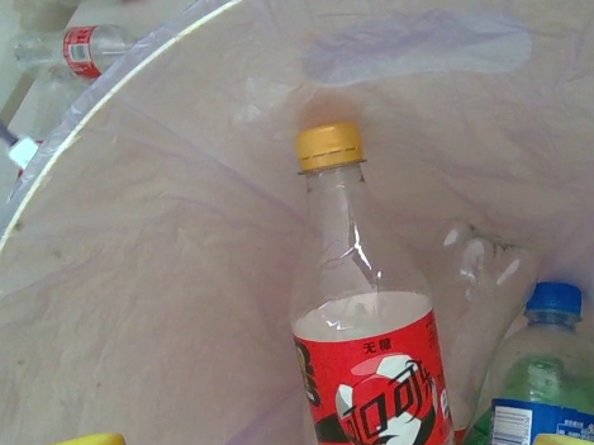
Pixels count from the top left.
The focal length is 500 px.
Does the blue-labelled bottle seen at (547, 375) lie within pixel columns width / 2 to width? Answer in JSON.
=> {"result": "yes"}
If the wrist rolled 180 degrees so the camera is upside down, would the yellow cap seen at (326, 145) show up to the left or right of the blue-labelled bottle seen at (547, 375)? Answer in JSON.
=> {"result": "right"}
